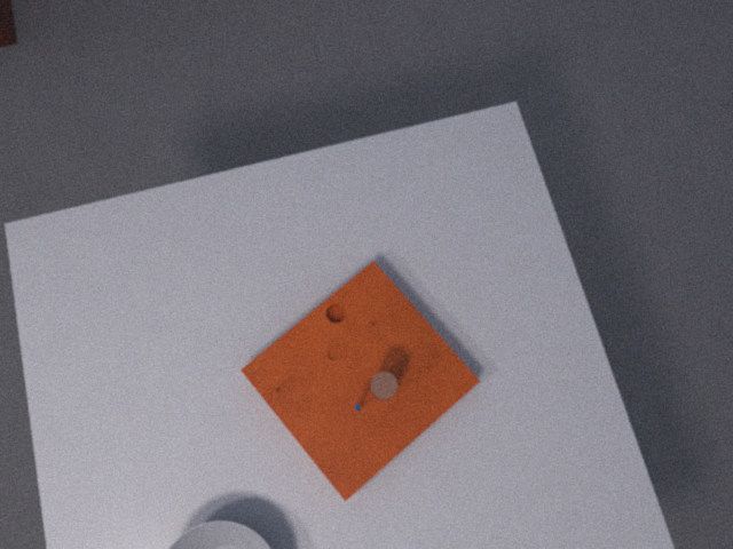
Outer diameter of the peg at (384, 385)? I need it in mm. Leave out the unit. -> 30
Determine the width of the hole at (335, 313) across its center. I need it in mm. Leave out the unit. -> 25
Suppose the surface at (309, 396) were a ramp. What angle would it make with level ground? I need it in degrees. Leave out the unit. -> 0
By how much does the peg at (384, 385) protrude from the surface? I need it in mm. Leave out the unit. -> 65
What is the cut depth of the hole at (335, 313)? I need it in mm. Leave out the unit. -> 13
